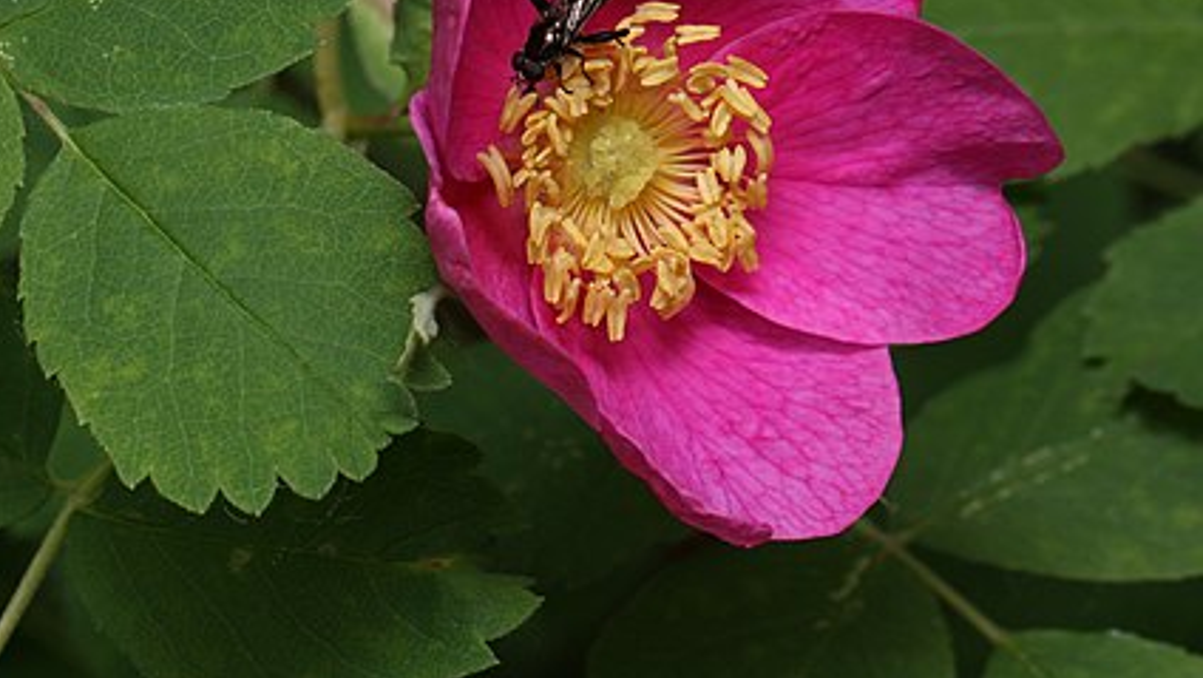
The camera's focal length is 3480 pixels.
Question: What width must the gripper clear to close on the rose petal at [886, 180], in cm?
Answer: 2.0 centimetres

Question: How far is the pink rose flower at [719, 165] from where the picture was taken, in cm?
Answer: 21.5 centimetres

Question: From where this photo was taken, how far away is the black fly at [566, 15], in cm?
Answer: 21.2 centimetres

